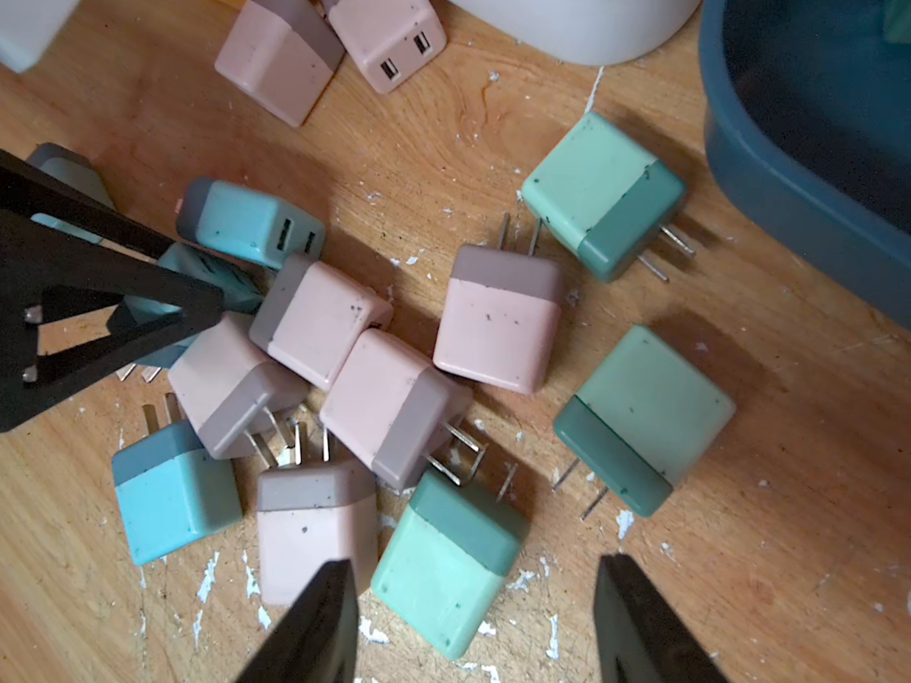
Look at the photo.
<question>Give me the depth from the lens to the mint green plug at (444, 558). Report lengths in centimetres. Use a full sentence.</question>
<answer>The mint green plug at (444, 558) appears at a camera distance of 17.0 cm.</answer>
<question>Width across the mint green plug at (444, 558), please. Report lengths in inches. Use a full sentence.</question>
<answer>The mint green plug at (444, 558) is approximately 1.6 in in width.</answer>
